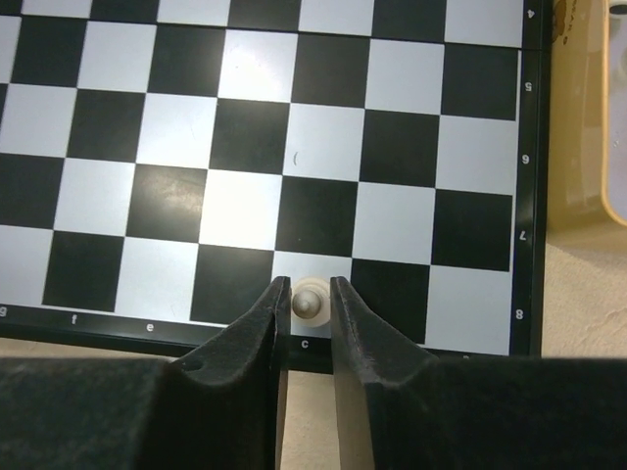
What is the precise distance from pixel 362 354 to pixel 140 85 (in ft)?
0.524

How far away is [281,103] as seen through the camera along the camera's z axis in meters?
0.181

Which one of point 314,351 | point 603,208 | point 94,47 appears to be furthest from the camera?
point 94,47

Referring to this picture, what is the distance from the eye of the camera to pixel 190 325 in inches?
6.73

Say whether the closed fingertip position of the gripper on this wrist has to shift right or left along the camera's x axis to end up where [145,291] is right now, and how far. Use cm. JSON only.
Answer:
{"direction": "left", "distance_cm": 6.8}

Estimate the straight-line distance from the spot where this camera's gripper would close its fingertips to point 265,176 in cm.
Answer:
5.4

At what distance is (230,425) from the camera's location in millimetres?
64

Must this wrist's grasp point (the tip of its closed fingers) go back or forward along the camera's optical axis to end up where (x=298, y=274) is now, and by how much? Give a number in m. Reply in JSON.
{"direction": "forward", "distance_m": 0.022}

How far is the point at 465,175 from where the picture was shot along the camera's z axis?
0.174 m

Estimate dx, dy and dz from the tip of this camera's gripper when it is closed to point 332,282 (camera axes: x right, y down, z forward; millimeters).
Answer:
(8, 0, 7)

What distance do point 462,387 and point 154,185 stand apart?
16.6 centimetres

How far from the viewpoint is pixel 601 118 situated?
0.464 feet

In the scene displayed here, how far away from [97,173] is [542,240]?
0.612 ft

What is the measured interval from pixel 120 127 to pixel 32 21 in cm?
6.7

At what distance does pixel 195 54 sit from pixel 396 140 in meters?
0.095

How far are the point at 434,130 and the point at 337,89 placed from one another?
0.145 feet

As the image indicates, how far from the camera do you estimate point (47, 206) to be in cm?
18.0

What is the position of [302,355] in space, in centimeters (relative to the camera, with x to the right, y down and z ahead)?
(-0.5, 4.8, 16.8)

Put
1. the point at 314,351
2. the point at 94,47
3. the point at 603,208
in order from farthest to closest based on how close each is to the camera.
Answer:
1. the point at 94,47
2. the point at 314,351
3. the point at 603,208

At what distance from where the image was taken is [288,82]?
18.2 centimetres

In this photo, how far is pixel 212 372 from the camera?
0.069m

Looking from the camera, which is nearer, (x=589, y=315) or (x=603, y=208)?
(x=603, y=208)

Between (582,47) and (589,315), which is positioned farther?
(589,315)

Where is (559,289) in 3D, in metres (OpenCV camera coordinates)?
(0.107, 0.024, 0.183)

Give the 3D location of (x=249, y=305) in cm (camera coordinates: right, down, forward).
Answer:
(-2.6, 2.9, 17.1)

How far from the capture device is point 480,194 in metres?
0.173

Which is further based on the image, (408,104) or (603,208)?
(408,104)
